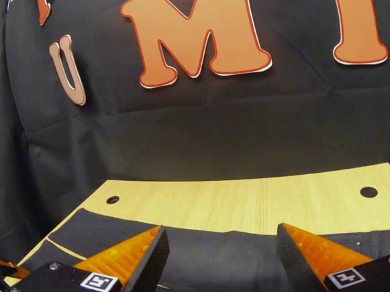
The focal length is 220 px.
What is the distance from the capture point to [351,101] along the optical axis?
45.8 cm

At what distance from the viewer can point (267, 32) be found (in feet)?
1.381

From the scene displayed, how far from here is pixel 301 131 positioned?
1.808 feet

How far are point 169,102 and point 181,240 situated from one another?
1.395 feet

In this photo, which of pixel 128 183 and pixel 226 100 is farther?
pixel 128 183

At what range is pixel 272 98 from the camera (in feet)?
1.692

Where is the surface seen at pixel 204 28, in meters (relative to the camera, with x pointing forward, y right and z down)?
(0.449, 0.016, -0.322)

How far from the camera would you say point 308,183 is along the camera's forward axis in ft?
1.947

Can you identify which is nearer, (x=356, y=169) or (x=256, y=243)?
(x=256, y=243)

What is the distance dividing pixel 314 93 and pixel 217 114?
27.2cm

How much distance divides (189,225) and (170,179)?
0.900 feet

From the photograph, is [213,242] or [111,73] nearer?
[213,242]

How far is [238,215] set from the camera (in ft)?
1.819

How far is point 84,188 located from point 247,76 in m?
1.007

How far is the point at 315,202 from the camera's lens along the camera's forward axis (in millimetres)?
509

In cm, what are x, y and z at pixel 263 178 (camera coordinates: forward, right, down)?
(68.3, 22.8, 12.8)

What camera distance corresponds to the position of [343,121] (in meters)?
0.498
